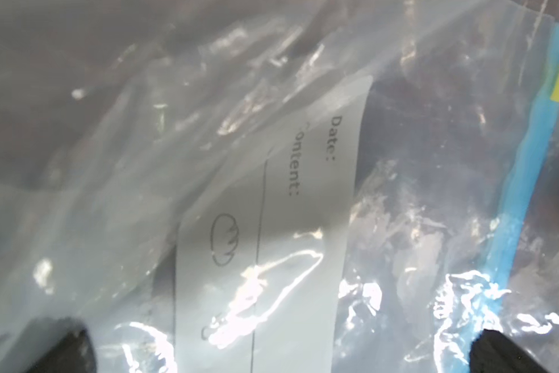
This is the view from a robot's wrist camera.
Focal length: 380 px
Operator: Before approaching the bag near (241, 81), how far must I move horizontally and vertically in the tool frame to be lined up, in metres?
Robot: Move 0.011m to the left and 0.056m up.
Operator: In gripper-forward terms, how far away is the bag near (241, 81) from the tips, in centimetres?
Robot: I'd say 3.0cm.
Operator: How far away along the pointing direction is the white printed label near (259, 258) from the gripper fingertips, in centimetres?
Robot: 2.2cm or so.
